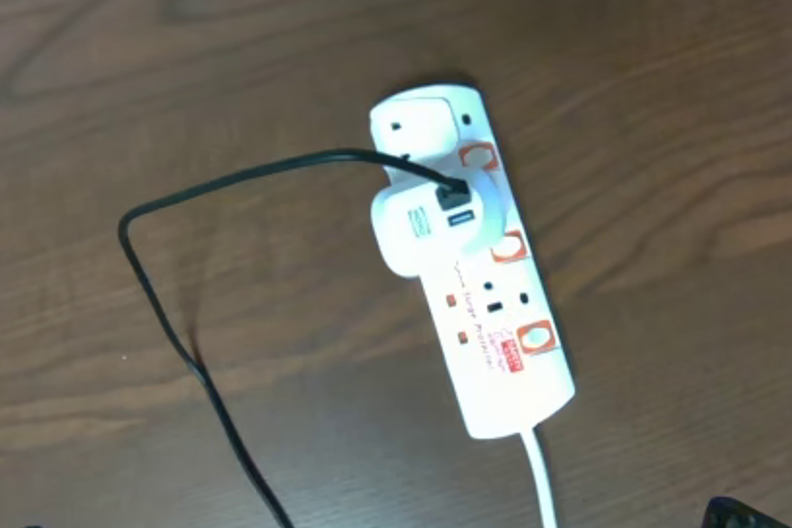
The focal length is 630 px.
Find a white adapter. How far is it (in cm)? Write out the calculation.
Position in the image: (453, 239)
Opposite edges: (458, 399), (567, 363)
Size in pixels = √((567 - 458)² + (399 - 363)²) = 115 px
Actual size ≈ 6.6 cm
Depth = focal length × actual size / size in pixels = 630 × 6.6 / 115 = 36.2 cm
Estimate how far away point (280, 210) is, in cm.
40.3
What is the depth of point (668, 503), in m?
0.370
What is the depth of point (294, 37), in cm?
40.3
